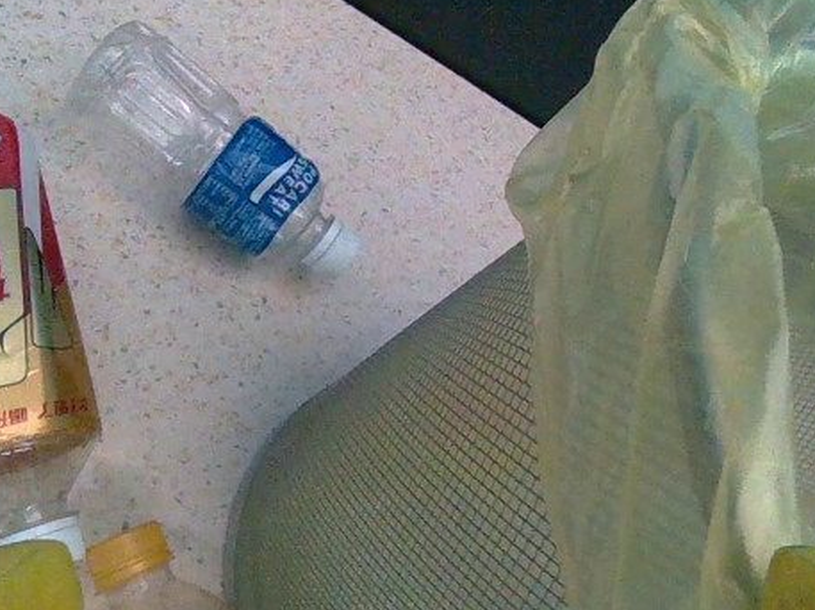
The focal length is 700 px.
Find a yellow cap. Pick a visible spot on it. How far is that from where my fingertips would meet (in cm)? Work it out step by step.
Where the fingertips would meet: at (417, 580), depth ~ 9.3 cm
Yellow cap: at (136, 550), depth ~ 27.2 cm
Ahead = object depth - fingertip depth = 27.2 - 9.3 = 17.9 cm
Right of the fingertips ~ -10.9 cm
Down from the fingertips ~ 5.4 cm
Straight-line distance = sqrt(ahead**2 + right**2 + down**2) = sqrt(17.9**2 + (-10.9)**2 + 5.4**2) = 21.6 cm
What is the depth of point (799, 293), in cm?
29.6
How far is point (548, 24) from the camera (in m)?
0.528
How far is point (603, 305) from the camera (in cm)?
12.8
